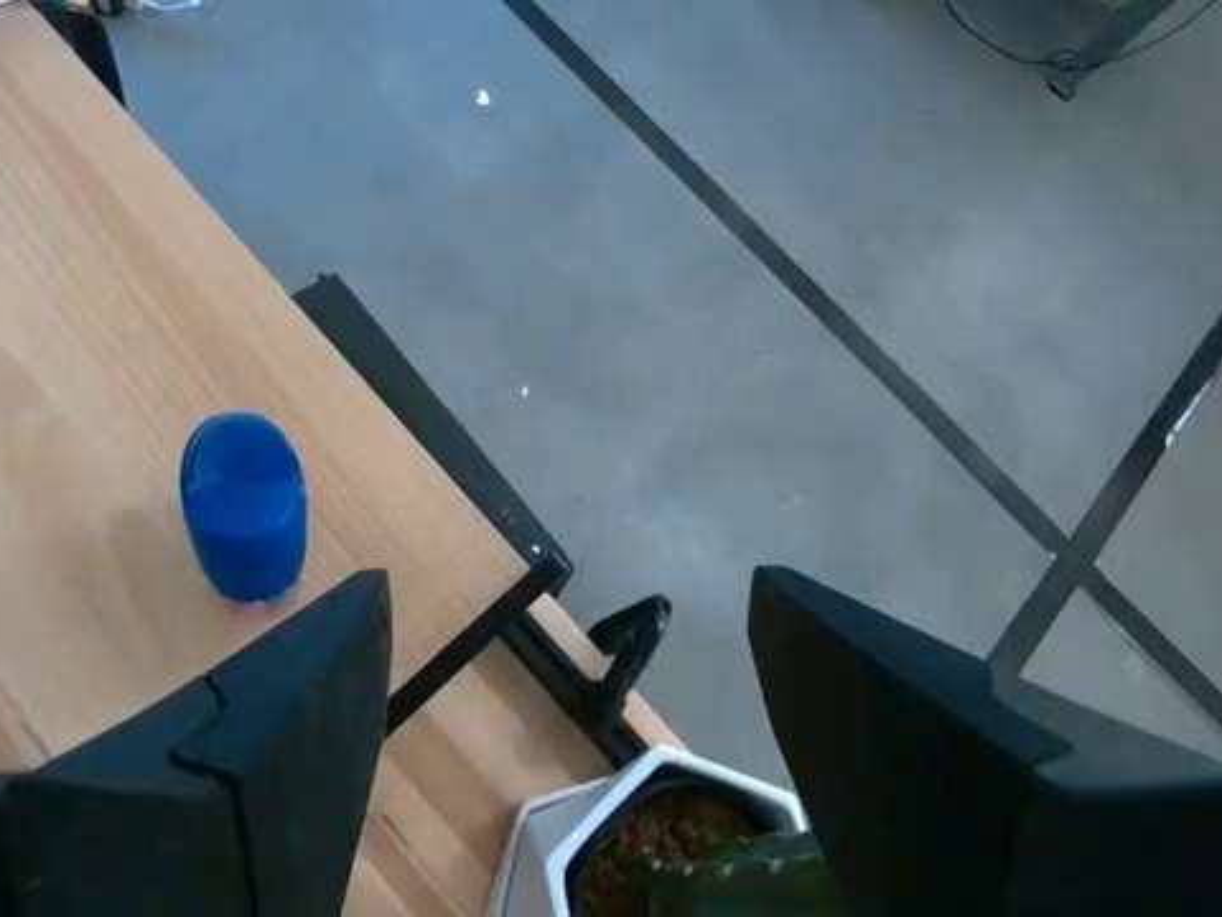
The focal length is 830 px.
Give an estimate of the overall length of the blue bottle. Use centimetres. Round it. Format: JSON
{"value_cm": 6}
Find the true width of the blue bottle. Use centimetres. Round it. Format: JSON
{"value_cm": 4}
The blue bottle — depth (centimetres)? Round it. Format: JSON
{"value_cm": 27}
